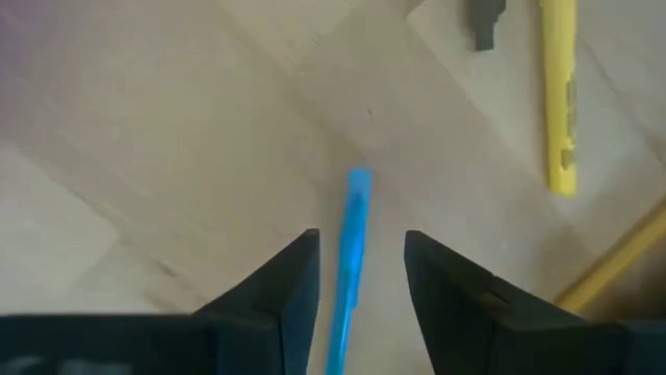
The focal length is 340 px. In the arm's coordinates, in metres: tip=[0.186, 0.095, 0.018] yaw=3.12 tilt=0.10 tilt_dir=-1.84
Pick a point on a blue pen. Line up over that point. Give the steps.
Blue pen: at (354, 245)
Going straight down, the gripper lands at: (356, 213)
Error right in the picture ≈ -0.001 m
Error up in the picture ≈ -0.014 m
Picture right, in the arm's axes = (cos(yaw), sin(yaw)) = (cos(3.12), sin(3.12)) = (-1.000, 0.022)
Picture up, in the arm's axes = (-sin(yaw), cos(yaw)) = (-0.022, -1.000)
Move = error right · picture right + error up · picture up = -0.001 · (-1.000, 0.022) + (-0.014) · (-0.022, -1.000) = (0.001, 0.014) m
Goal = tip + move = (0.186, 0.095) + (0.001, 0.014) = (0.187, 0.109) m
Length of the move = √(0.001² + 0.014²) = 0.014 m
Lined up before moving (within 0.02 m)? 0.014 < 0.02, so yes
